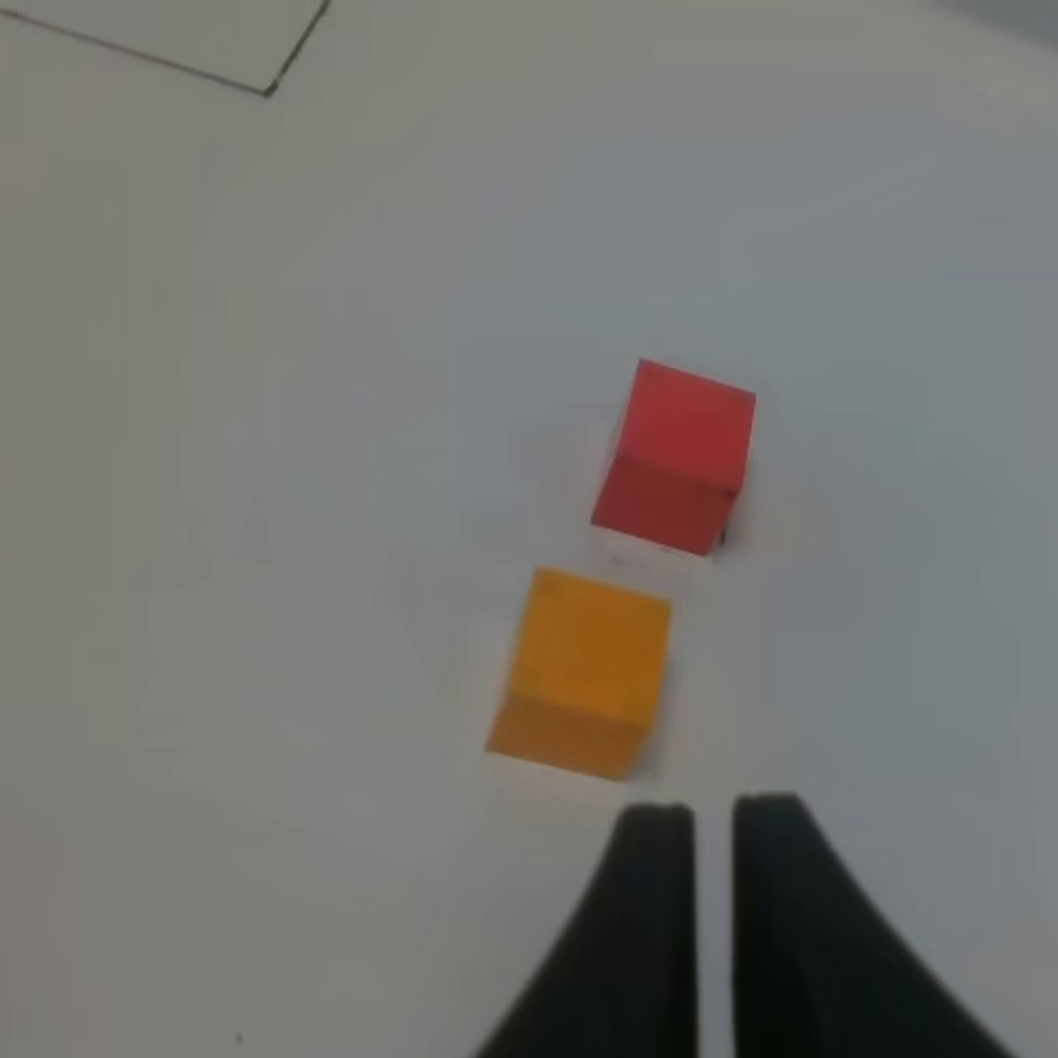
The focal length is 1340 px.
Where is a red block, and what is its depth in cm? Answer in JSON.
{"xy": [675, 483], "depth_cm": 40.5}
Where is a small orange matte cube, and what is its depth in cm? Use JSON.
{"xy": [591, 651], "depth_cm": 35.6}
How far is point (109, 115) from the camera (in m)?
0.477
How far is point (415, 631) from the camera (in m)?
0.391
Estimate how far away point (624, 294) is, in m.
0.496
